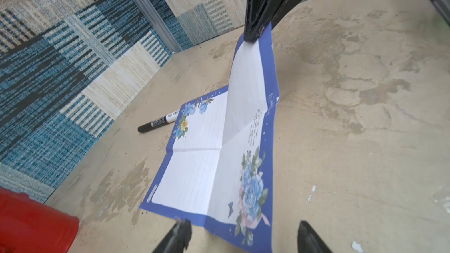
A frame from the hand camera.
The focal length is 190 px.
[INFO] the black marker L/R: Left
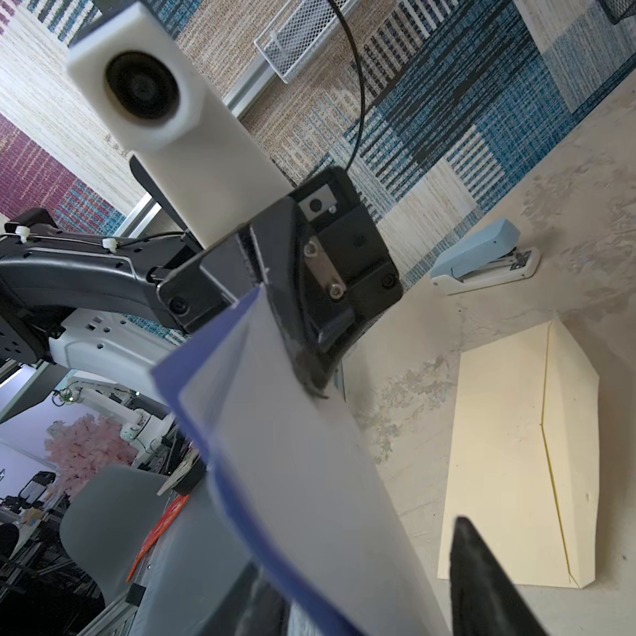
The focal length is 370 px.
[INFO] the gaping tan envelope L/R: Right
